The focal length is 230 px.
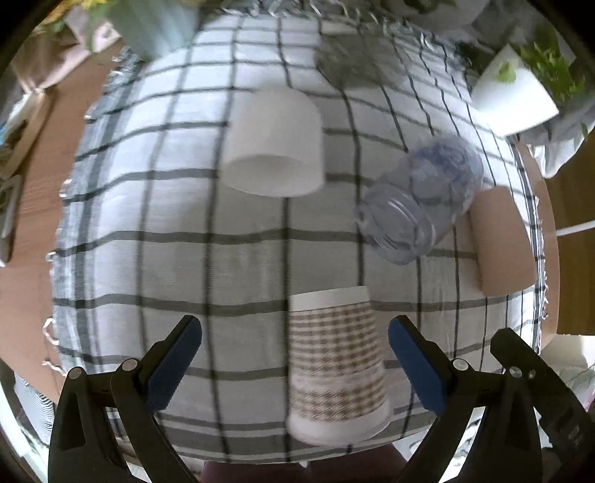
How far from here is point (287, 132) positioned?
0.391 feet

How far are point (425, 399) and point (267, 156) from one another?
13.7cm

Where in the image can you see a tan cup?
(502, 242)

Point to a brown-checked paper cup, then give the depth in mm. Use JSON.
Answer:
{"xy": [337, 366], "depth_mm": 113}

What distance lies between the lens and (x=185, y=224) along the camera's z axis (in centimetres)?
16.4

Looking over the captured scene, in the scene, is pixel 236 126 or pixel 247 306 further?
pixel 247 306

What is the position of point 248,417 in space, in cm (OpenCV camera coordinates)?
(-3.8, 13.8, 15.1)

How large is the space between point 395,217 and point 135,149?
0.23 meters

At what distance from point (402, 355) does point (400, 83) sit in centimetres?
31.5

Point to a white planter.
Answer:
[513, 97]

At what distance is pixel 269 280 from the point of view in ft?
0.55

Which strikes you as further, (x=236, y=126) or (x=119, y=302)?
(x=119, y=302)

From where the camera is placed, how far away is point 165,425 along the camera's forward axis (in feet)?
0.45

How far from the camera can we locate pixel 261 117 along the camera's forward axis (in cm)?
11.8

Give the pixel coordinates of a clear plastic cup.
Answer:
[417,201]

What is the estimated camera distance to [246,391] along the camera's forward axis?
6.07 inches

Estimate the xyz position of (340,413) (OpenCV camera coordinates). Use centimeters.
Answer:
(2.5, 8.9, 10.2)

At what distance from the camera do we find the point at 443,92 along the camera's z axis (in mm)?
233

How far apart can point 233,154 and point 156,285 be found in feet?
0.38

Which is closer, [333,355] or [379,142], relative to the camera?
[333,355]

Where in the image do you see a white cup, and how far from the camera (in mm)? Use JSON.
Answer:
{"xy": [275, 141], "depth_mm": 116}

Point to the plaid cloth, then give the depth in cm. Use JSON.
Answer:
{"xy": [186, 223], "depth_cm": 16.4}

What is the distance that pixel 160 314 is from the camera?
0.15 m
